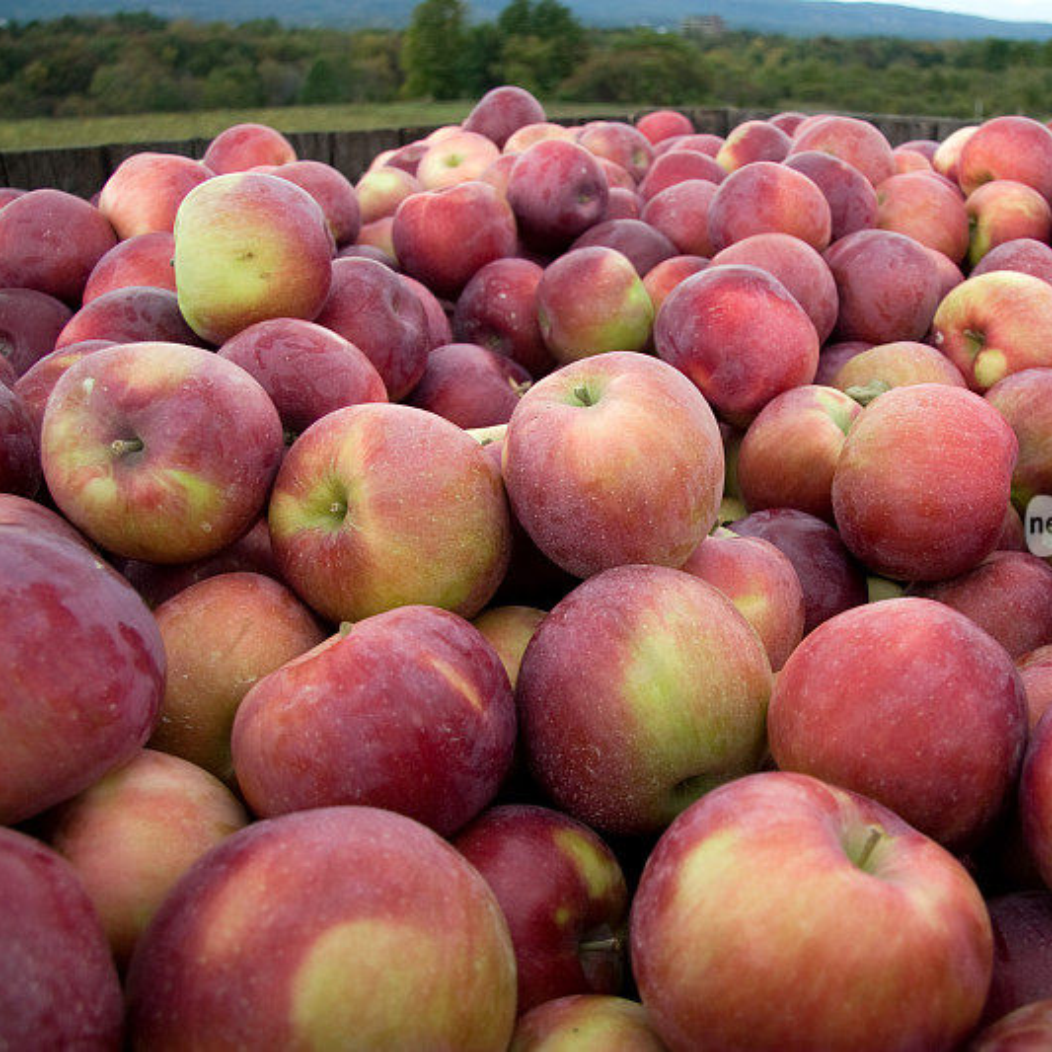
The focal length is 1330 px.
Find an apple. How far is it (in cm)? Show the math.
Location: (328, 942)
Edges: (139, 950), (506, 934)
Apparent size = sqrt((506 - 139)^2 + (950 - 934)^2) = 367 px
Actual size ≈ 6.9 cm
Depth = focal length * actual size / apparent size = 1330 * 6.9 / 367 = 25.0 cm
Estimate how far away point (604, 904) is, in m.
0.31
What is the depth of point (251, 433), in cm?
35.8
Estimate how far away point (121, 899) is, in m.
0.28
